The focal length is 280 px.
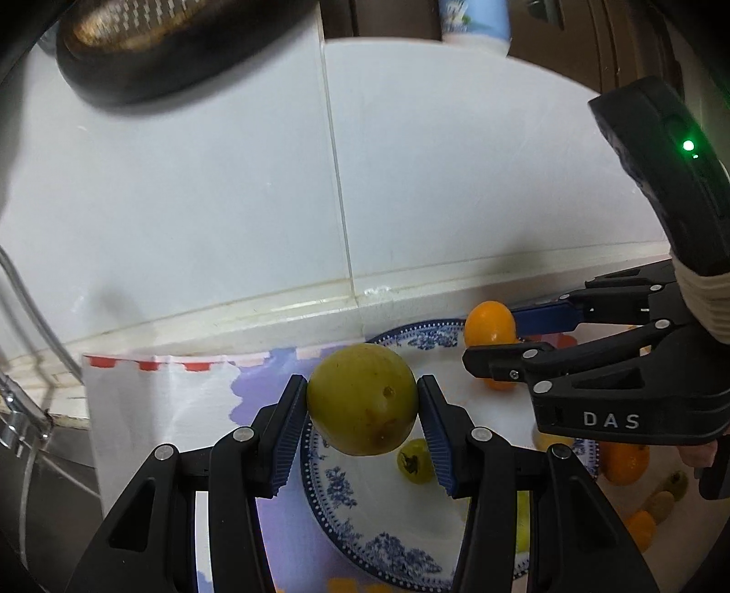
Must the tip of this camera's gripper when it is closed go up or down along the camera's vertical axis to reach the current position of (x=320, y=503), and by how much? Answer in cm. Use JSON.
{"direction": "down", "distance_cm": 8.1}

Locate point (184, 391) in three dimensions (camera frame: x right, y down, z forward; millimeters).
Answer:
(-158, 73, 206)

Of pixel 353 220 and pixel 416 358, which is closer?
pixel 353 220

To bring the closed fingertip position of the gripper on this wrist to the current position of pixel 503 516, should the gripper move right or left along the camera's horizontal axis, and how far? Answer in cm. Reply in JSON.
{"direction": "right", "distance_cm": 3.1}

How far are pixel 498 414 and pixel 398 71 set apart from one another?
250 millimetres

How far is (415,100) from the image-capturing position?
147 millimetres

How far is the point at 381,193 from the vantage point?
0.189 m

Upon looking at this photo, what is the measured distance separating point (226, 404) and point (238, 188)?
174mm

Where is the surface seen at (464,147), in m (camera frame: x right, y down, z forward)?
(0.076, -0.121, 0.173)

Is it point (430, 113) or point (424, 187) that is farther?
point (424, 187)

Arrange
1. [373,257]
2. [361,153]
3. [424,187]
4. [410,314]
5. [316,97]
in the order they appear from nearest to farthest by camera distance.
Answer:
[316,97] → [361,153] → [424,187] → [373,257] → [410,314]

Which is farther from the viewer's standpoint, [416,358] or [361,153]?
[416,358]

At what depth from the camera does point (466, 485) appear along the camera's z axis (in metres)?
0.062

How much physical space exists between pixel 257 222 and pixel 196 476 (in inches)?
6.69

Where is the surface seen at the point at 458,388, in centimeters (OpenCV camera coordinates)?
(7.5, 6.1, 20.3)

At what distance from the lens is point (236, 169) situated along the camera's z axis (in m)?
0.158

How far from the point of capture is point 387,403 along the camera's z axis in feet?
0.306

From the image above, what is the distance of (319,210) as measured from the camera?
7.46 inches

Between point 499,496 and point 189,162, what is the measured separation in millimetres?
229

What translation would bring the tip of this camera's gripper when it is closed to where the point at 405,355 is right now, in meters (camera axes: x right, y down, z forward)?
(0.037, 0.003, 0.099)

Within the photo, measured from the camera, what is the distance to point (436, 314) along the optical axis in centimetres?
25.0

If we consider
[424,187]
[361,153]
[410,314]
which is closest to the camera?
[361,153]

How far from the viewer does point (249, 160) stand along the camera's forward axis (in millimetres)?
156

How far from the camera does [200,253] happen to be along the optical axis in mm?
190

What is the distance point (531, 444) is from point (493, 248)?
172mm

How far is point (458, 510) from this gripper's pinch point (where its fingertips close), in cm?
10.6

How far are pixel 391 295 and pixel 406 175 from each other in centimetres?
10.1
